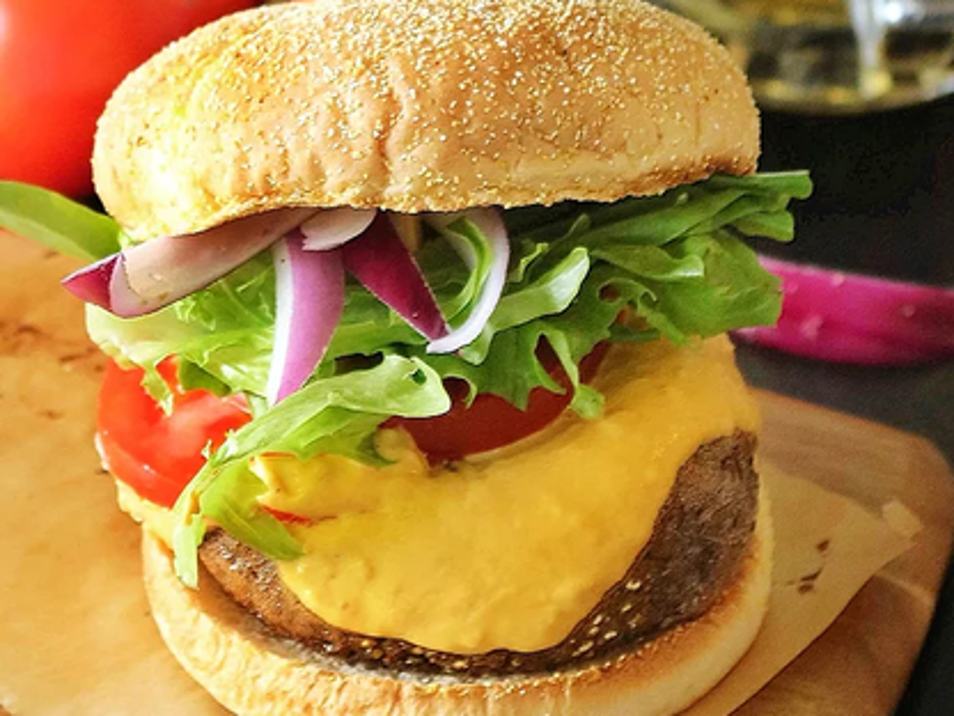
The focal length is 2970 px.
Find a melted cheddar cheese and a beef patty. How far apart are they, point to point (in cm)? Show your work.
Melted cheddar cheese: at (507, 512), depth ≈ 48.2 cm
Beef patty: at (618, 616), depth ≈ 49.2 cm
Offset in the image plane ≈ 2.6 cm
Depth offset = 49.2 − 48.2 = 1.0 cm
Total distance = √(offset in the image plane² + depth offset²) = √(2.6² + 1.0²) = 2.8 cm
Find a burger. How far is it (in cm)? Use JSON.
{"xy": [439, 363], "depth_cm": 47.8}
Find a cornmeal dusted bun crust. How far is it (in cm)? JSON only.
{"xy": [420, 106], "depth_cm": 46.6}
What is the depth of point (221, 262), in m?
0.476
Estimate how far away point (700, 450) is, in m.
0.499
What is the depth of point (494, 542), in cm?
48.0
